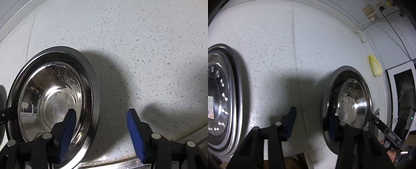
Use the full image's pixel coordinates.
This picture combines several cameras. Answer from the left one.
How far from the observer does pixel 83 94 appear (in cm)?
14.3

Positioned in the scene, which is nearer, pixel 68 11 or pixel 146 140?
pixel 146 140

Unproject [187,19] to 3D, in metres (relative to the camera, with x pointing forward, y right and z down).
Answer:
(0.172, 0.159, -0.119)

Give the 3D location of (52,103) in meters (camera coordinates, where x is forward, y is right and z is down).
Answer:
(0.194, -0.085, 0.032)

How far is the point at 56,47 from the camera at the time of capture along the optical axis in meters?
0.171

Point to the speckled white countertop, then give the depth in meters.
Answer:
(160, 44), 0.175 meters

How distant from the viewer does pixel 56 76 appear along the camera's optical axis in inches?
7.27

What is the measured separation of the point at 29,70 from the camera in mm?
186

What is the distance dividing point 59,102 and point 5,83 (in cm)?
25.8

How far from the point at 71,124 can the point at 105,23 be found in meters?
0.205

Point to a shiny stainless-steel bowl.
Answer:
[52,97]

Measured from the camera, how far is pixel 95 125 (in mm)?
119

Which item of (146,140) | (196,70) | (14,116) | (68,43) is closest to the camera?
(146,140)

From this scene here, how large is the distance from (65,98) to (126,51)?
123mm

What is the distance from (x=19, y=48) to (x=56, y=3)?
0.203 meters

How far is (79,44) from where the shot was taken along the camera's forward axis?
23.3 centimetres

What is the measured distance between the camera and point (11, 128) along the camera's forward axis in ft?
0.513

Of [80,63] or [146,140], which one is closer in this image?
[146,140]

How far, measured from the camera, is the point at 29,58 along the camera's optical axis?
285mm
